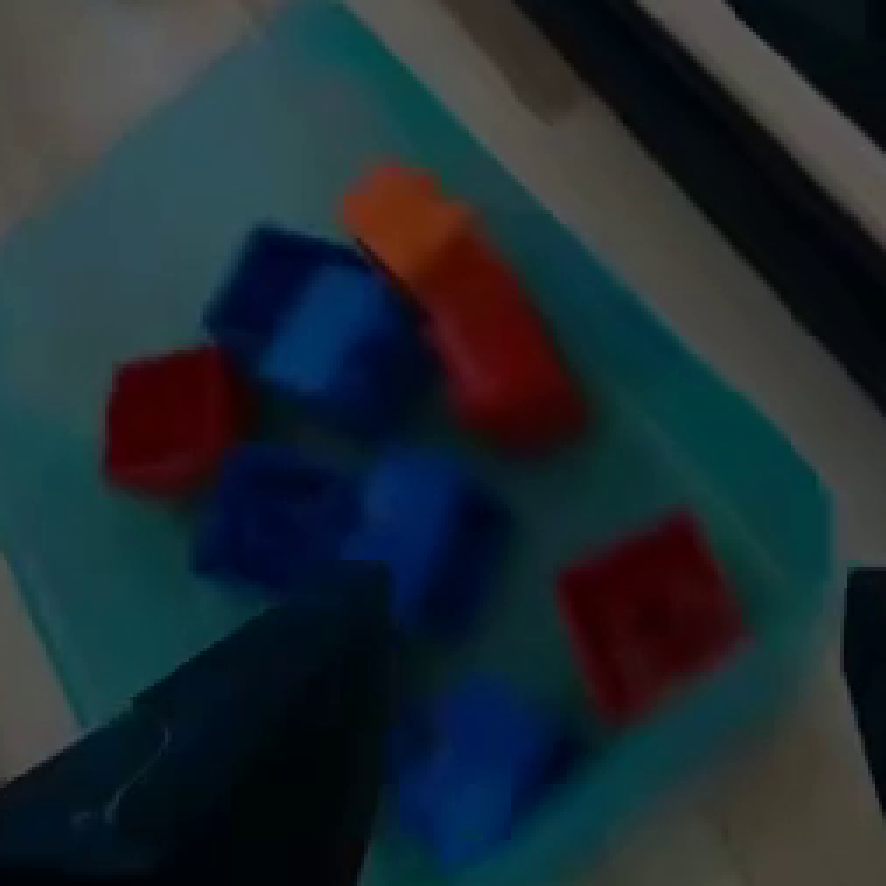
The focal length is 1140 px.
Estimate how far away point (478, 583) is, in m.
0.246
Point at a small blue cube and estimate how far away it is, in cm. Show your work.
Location: (435, 523)
Edge pixels: (401, 624), (450, 459)
Apparent size = √((450 - 401)² + (624 - 459)²) = 172 px
Actual size ≈ 3.5 cm
Depth = focal length × actual size / apparent size = 1140 × 3.5 / 172 = 23.2 cm
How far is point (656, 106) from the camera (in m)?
0.283
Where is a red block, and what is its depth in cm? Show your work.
Location: (646, 604)
Edge pixels: (579, 654), (723, 582)
Apparent size = √((723 - 579)² + (654 - 582)²) = 161 px
Actual size ≈ 3.1 cm
Depth = focal length × actual size / apparent size = 1140 × 3.1 / 161 = 22.0 cm
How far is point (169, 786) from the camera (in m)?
0.064
